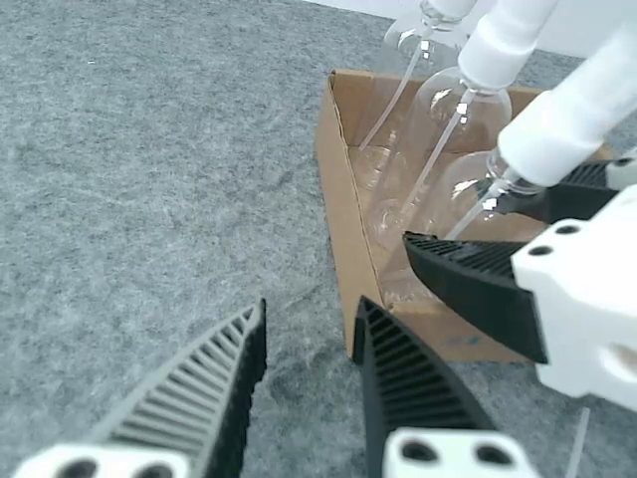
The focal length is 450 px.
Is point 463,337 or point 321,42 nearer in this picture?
point 463,337

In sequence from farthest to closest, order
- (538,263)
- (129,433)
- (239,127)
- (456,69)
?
(239,127)
(456,69)
(538,263)
(129,433)

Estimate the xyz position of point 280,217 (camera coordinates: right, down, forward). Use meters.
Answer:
(-0.020, -0.014, 0.248)

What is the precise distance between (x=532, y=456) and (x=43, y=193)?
0.263 m

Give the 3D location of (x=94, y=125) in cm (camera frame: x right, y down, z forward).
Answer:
(-13.0, -6.8, 26.4)

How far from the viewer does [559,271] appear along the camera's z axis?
10.6 cm

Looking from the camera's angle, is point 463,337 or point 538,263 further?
point 463,337

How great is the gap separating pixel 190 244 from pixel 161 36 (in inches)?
7.47

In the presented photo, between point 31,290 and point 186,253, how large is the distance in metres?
0.068

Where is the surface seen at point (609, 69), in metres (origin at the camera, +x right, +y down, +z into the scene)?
(0.075, -0.044, 0.115)

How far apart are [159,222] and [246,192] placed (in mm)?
50

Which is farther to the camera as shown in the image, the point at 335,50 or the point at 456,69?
the point at 335,50

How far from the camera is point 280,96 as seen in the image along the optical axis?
31.4 cm

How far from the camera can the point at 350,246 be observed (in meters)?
0.204

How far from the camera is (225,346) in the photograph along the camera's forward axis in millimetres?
106

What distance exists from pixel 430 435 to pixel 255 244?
173mm

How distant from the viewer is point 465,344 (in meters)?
0.194

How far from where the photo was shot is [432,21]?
7.76 inches

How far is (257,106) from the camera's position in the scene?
0.304m

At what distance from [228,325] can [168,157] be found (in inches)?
6.85

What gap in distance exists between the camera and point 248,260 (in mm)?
228

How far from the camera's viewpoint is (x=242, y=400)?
0.098 metres

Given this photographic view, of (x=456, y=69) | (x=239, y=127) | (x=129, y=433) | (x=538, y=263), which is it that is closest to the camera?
(x=129, y=433)
